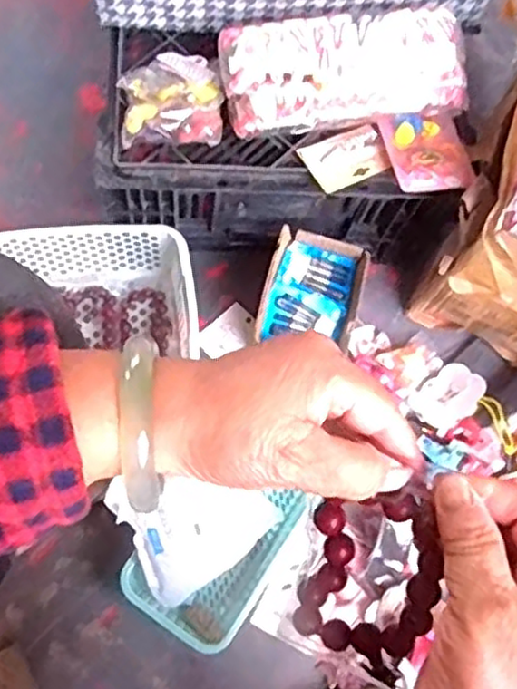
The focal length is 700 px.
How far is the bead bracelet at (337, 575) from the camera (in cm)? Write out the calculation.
Edge pixels: (378, 498), (378, 665)
Physical size ~ 7.6 cm
Apparent size = 665 - 498 = 167 px
Distance from the camera = focal length * physical size / apparent size = 700 * 7.6 / 167 = 31.9 cm
